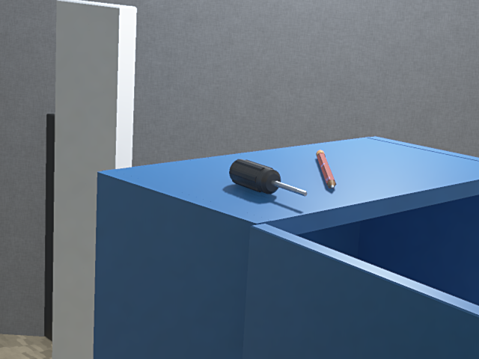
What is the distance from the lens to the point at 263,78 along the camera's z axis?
3.580m

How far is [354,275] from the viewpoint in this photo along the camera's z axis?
60.5 cm

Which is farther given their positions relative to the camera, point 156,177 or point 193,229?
point 156,177

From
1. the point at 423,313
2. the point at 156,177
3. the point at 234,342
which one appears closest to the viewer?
the point at 423,313

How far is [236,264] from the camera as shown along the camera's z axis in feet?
2.337

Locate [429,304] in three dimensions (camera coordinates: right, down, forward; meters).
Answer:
(0.112, 0.073, 0.556)

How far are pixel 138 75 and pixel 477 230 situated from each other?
8.884 ft

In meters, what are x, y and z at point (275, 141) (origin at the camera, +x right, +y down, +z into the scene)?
(0.137, -0.145, 3.631)

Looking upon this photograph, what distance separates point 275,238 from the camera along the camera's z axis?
26.19 inches

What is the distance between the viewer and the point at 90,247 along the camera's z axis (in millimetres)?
2790

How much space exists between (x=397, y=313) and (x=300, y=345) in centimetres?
10.0

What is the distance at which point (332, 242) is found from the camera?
42.55 inches

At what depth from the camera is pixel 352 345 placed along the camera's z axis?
612 mm

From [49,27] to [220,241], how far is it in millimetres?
2985

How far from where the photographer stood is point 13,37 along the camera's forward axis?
3.569 m

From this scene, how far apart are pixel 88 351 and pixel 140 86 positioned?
45.11 inches

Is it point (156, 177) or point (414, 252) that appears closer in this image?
point (156, 177)
